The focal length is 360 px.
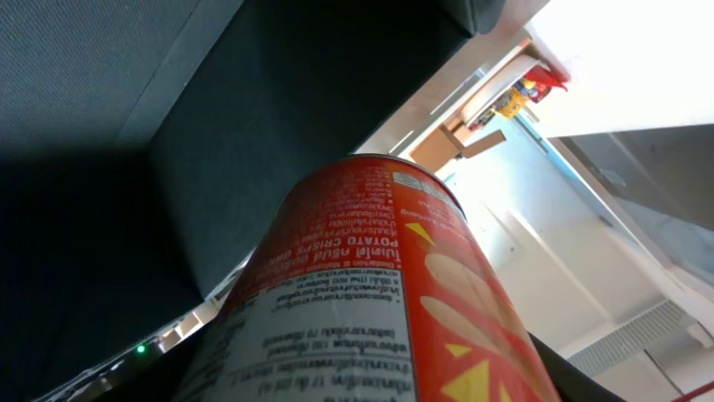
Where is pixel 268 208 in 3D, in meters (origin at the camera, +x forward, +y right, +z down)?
(0.161, -0.041, 0.003)

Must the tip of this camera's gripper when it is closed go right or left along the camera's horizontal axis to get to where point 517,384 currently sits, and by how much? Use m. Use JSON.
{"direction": "right", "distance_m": 0.025}

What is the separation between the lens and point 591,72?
0.883 meters

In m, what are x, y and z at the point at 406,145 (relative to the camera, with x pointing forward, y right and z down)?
(1.129, 0.146, -0.173)

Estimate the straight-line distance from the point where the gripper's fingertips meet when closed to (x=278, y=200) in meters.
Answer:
0.079

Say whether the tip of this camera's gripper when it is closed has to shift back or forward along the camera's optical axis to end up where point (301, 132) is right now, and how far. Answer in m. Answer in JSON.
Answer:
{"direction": "forward", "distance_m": 0.053}

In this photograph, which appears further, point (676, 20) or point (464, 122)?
point (464, 122)

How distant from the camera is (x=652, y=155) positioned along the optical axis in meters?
1.661

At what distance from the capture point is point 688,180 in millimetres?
1568

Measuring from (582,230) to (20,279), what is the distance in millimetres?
3403

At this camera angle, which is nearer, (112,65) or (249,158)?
(112,65)

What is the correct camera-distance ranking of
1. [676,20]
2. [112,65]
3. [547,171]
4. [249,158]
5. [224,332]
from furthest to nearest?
[547,171] → [676,20] → [249,158] → [112,65] → [224,332]

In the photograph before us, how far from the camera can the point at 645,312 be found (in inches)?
109.59

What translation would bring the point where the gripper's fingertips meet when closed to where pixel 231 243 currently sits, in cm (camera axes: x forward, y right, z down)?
(7.7, -6.0, -1.4)

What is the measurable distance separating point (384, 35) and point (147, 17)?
0.082m

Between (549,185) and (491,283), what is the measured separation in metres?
3.275

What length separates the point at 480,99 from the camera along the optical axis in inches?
44.75

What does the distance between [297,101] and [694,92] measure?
0.785 m

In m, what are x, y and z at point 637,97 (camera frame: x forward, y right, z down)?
(0.797, 0.618, -0.231)

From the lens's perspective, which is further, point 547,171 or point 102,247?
point 547,171

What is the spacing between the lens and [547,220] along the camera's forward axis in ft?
9.992

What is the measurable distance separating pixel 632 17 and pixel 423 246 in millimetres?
763

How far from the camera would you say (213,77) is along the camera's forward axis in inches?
6.27

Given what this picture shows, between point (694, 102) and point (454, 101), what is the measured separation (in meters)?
0.559

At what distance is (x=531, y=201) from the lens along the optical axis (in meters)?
3.073

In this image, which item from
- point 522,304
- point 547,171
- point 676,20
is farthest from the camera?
point 522,304

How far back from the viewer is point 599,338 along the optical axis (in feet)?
9.599
